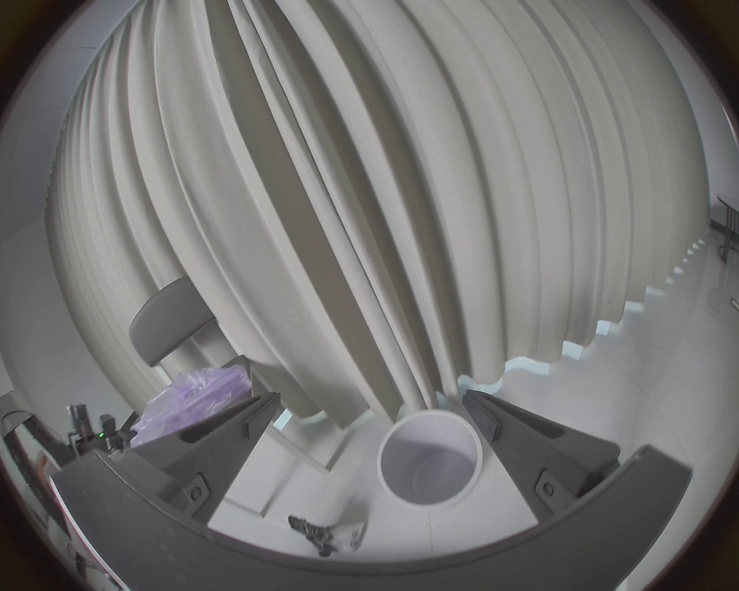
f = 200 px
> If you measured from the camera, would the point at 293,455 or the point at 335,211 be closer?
the point at 335,211
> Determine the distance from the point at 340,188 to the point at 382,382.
56.6cm
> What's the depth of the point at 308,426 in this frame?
81.7cm
